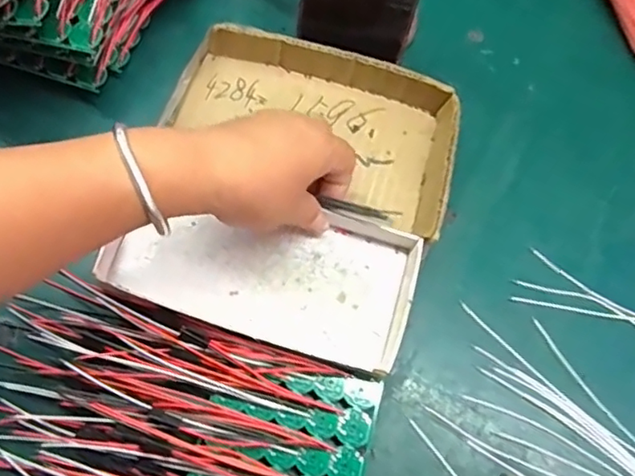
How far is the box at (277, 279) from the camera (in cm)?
38.6
